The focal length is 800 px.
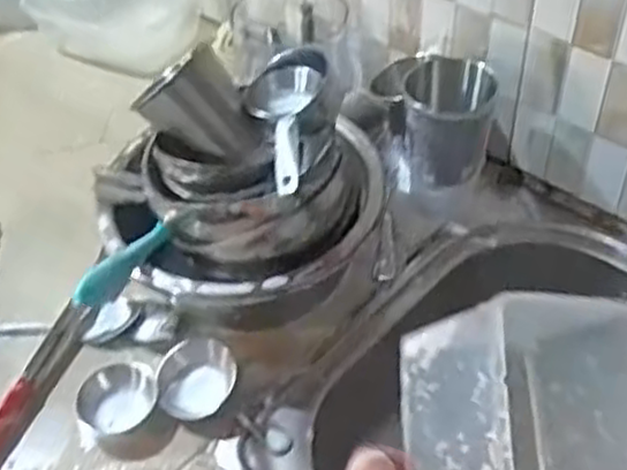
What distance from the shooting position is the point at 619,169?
0.678m

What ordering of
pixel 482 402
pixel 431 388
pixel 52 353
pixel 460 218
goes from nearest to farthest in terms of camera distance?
pixel 482 402 < pixel 431 388 < pixel 52 353 < pixel 460 218

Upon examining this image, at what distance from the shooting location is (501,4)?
0.679 m

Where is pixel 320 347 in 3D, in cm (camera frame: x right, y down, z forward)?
(0.6, 9.5, 67.3)

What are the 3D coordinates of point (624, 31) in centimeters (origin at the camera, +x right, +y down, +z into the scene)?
(23.9, -15.6, 61.3)

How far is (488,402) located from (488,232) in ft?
1.076

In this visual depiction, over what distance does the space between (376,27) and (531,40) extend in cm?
17.5

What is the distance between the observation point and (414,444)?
46.8 cm

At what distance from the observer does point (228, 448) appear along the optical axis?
60.7cm

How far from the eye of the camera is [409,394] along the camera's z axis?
0.482 metres

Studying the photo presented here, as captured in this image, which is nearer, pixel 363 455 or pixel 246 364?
pixel 363 455

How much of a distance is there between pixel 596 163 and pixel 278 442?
36.0cm

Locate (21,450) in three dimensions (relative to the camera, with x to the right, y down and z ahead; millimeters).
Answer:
(-224, 165, 614)

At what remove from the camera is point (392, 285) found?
71.0 centimetres

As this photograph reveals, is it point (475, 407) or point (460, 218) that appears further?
point (460, 218)

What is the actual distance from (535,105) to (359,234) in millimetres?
214

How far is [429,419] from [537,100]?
1.168 feet

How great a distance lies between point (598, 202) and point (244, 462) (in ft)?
1.244

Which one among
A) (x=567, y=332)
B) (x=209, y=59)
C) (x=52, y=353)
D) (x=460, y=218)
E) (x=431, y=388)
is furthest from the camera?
(x=460, y=218)

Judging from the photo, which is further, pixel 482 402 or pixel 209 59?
pixel 209 59

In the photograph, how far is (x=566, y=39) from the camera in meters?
0.656

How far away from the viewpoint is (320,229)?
613 mm

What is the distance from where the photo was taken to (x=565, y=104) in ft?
2.256
